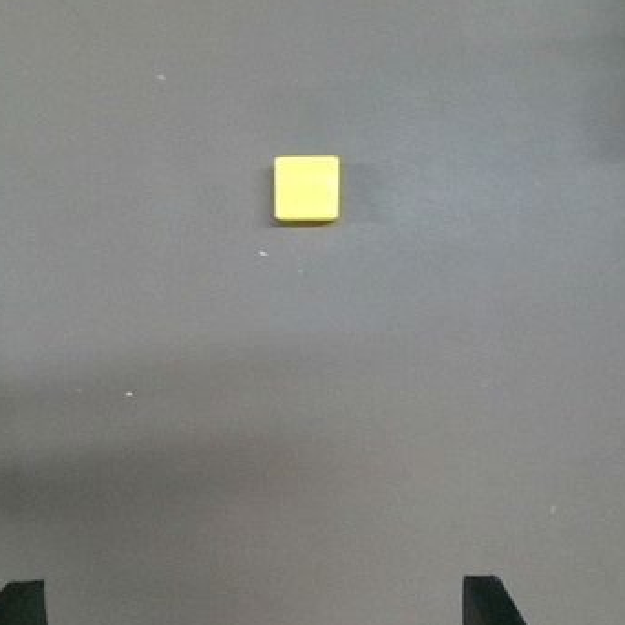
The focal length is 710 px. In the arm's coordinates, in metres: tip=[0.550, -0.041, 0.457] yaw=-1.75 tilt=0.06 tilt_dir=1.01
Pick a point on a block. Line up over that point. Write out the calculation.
Block: at (306, 187)
Where the gripper would land: (314, 352)
Offset right in the picture: about -0.004 m
Offset up in the picture: about 0.138 m
Picture right, in the arm's axes = (cos(yaw), sin(yaw)) = (cos(-1.75), sin(-1.75)) = (-0.178, -0.984)
Picture up, in the arm's axes = (-sin(yaw), cos(yaw)) = (0.984, -0.178)
Move = offset right * picture right + offset up * picture up = -0.004 * (-0.178, -0.984) + 0.138 * (0.984, -0.178) = (0.137, -0.021) m
New position = tip + move = (0.550, -0.041) + (0.137, -0.021) = (0.687, -0.062) m
Length of the move = sqrt(0.137^2 + (-0.021)^2) = 0.139 m
Lined up before moving (within 0.02 m)? 0.139 >= 0.02, so no
